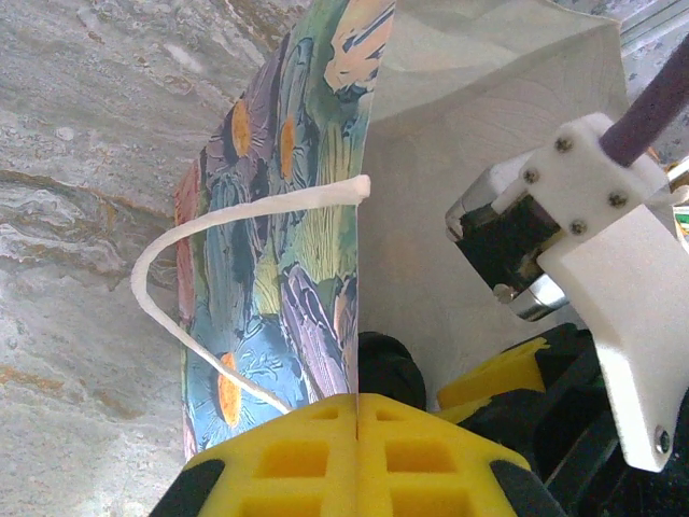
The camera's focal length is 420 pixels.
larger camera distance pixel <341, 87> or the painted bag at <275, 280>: The painted bag at <275, 280>.
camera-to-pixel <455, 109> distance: 219 millimetres.
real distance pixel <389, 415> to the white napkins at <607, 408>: No white napkins visible.
